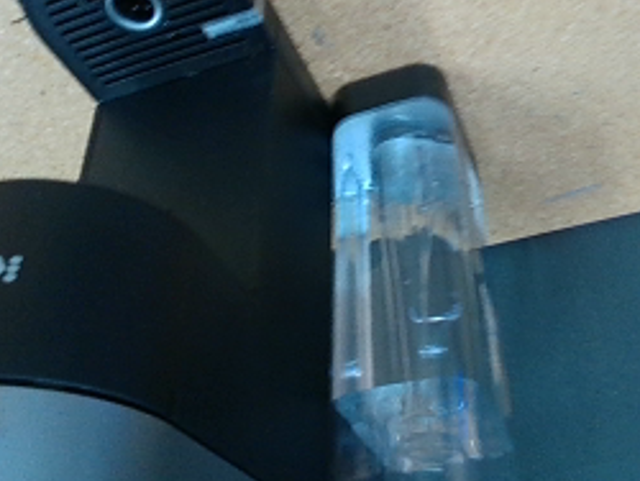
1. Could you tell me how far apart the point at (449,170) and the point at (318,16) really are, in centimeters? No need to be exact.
approx. 12 cm
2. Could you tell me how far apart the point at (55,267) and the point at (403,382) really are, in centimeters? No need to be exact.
approx. 19 cm
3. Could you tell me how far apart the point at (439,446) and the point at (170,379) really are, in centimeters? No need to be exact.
approx. 18 cm
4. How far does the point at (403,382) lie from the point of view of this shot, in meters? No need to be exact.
approx. 0.39 m
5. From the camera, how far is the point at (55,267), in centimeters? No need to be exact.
approx. 27 cm
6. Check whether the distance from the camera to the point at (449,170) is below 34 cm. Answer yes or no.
no
